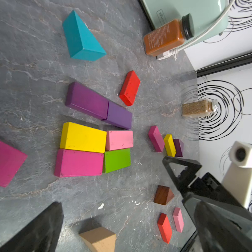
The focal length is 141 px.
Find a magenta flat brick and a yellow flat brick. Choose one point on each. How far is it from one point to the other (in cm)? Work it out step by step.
Magenta flat brick: at (78, 162), depth ≈ 17.1 cm
Yellow flat brick: at (83, 137), depth ≈ 17.9 cm
Gap in the image plane ≈ 2.8 cm
Depth gap = 17.9 - 17.1 = 0.8 cm
Straight-line distance = sqrt(gap in the image plane^2 + depth gap^2) = sqrt(2.8^2 + 0.8^2) = 2.9 cm
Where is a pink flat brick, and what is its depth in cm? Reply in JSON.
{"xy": [119, 140], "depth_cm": 23.1}
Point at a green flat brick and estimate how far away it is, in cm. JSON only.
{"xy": [117, 159], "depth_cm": 22.4}
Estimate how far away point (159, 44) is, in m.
0.32
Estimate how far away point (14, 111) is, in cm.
13.8
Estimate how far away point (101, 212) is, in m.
0.21
